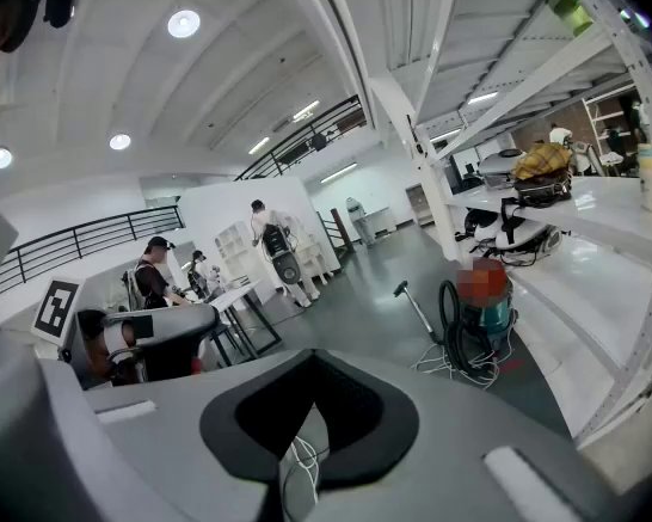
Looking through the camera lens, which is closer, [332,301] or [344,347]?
[344,347]

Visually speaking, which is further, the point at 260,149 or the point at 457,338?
the point at 260,149

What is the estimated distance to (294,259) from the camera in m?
2.411

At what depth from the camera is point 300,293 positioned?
103.24 inches

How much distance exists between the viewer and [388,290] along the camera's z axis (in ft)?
6.943

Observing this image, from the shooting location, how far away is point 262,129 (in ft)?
20.688

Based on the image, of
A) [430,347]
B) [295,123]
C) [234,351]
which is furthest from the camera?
[295,123]

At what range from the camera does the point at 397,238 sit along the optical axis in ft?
14.404

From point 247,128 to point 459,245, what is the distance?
792.3 cm

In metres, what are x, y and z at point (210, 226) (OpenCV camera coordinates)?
(-2.955, -0.888, 4.090)

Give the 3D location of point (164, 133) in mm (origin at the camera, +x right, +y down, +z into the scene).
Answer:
(-5202, -4163, 3812)

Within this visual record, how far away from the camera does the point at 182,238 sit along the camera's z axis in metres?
4.576

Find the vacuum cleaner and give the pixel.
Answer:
[485,307]

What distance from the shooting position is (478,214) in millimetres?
1492

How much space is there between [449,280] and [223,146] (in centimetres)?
858.3

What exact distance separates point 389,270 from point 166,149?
7.680 meters

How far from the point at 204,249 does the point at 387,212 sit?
213.45 inches

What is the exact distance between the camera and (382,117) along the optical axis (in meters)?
2.920

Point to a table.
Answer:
[215, 302]
